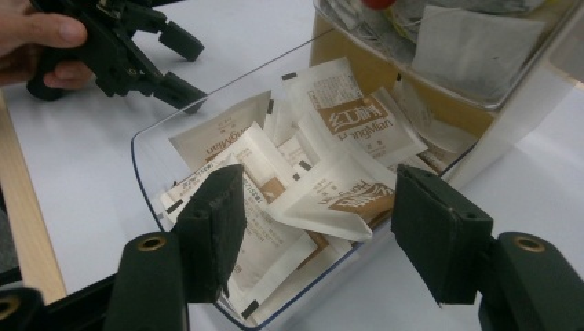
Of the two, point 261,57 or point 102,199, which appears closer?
point 102,199

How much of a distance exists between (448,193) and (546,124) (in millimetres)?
296

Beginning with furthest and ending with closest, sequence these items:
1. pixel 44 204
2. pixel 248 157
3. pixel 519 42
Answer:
pixel 44 204 > pixel 248 157 > pixel 519 42

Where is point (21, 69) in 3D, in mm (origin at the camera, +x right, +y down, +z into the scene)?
(-225, -80, 248)

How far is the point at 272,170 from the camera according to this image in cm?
15.9

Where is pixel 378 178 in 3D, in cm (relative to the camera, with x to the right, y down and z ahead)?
(4.7, 0.7, 16.4)

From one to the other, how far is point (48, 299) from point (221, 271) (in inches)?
5.97

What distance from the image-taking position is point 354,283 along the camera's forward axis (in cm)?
17.7

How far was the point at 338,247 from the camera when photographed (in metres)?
0.140

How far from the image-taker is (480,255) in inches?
2.72

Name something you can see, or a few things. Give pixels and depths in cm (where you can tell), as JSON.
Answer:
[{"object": "clear tray", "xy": [148, 148]}, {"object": "sachet", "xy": [338, 196], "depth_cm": 14.7}]

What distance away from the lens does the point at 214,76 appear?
0.308 meters

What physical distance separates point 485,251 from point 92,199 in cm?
22.6

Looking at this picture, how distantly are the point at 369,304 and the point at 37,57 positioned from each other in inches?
12.28

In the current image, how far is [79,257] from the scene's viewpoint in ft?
0.582

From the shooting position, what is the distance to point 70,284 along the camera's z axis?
0.548 ft

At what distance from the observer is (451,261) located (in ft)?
0.231

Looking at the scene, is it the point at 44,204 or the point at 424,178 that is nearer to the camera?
the point at 424,178
